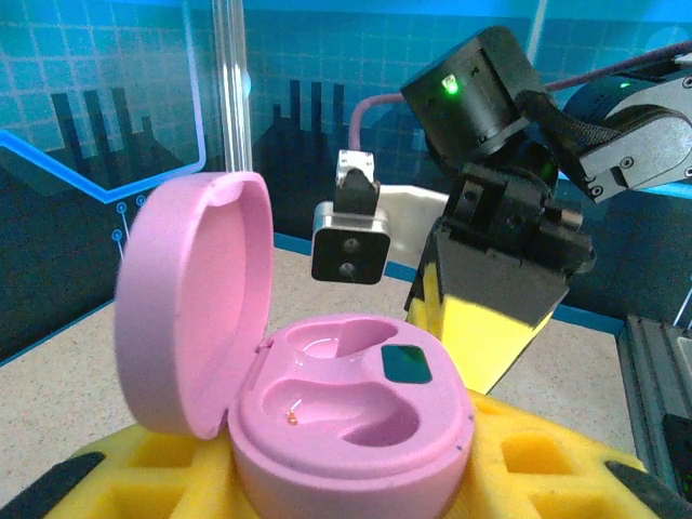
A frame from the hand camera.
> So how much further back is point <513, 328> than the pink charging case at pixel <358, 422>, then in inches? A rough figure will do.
3 inches
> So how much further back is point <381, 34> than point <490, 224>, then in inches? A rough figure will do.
17 inches
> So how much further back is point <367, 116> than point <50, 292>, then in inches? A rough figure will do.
5 inches
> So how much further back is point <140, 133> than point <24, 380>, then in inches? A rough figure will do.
6 inches
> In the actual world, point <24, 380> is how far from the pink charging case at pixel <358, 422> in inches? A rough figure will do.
23 inches
